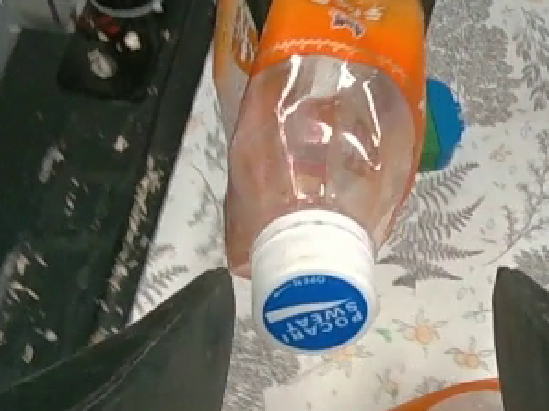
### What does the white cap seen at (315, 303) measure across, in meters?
I'd estimate 0.028 meters.

